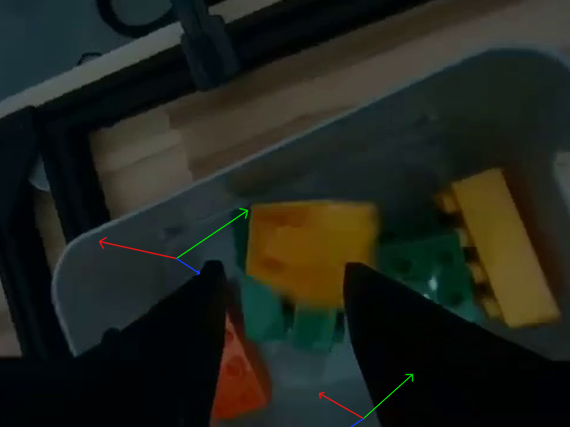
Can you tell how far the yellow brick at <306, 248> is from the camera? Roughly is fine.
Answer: 151 mm, roughly.
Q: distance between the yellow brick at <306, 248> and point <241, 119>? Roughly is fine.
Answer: ~96 mm
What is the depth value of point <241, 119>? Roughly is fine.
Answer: 213 mm.
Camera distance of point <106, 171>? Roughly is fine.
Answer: Approximately 229 mm.
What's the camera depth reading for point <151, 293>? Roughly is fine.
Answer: 205 mm, roughly.
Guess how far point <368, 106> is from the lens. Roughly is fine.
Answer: It's about 124 mm away.
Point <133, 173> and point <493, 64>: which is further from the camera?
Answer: Point <133, 173> is deeper.
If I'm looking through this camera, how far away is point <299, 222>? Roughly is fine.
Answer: It's about 153 mm away.
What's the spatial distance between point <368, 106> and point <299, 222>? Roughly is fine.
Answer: Estimated: 51 mm.
